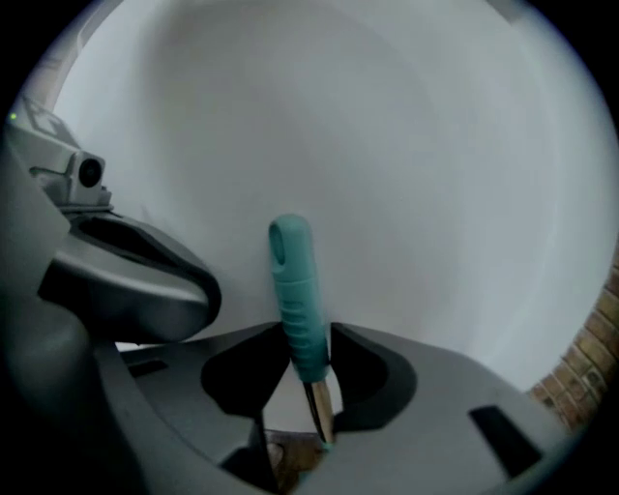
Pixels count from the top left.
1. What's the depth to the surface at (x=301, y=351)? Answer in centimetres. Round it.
8
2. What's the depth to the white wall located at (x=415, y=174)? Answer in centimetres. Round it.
6
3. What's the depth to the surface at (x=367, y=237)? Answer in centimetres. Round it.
8
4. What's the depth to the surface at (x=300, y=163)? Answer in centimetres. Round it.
6
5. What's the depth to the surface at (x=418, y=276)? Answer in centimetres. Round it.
8
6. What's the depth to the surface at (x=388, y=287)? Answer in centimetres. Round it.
8
